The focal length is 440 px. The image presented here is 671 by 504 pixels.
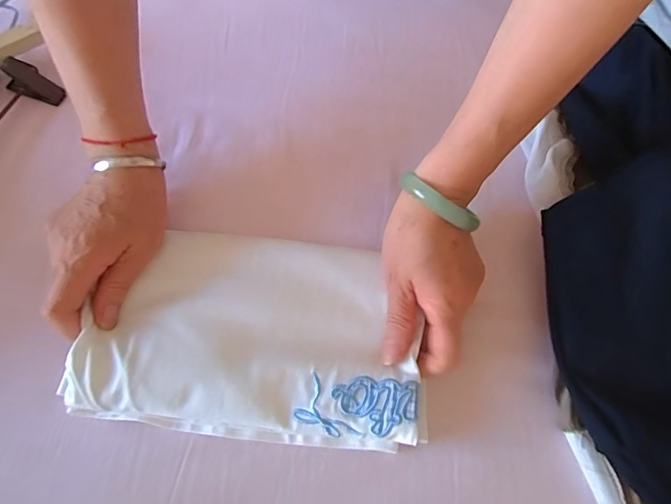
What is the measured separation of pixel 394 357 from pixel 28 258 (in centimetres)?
30.2

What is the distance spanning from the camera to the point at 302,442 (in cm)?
30.4

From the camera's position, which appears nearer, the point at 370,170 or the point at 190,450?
the point at 190,450

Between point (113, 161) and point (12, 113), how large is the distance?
0.524 ft

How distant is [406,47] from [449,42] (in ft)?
0.15

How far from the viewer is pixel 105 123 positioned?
30.5 cm

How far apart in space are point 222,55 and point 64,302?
0.930ft

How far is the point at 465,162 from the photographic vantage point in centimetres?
29.3

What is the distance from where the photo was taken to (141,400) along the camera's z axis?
286mm

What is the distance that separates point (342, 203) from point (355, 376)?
5.94 inches

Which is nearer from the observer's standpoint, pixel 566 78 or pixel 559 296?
pixel 566 78

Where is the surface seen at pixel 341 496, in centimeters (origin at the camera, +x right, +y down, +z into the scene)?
(0.4, 16.2, 29.3)

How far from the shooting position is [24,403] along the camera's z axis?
1.009 feet

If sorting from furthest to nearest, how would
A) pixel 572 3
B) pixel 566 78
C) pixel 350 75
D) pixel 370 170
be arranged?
pixel 350 75, pixel 370 170, pixel 566 78, pixel 572 3

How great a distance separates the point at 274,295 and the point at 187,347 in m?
0.07

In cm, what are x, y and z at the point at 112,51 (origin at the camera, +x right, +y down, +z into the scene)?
(-15.0, -13.5, 29.7)

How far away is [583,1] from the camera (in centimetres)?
24.1

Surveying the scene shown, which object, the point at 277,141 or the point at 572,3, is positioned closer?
the point at 572,3

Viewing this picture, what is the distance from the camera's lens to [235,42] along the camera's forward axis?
0.45 metres

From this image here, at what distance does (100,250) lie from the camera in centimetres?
29.3

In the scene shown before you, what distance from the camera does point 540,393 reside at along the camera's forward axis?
0.32m

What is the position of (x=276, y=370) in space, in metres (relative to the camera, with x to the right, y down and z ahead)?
(-0.040, 0.080, 0.297)

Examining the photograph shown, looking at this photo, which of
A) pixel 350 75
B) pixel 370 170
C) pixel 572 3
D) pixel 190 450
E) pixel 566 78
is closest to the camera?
pixel 572 3
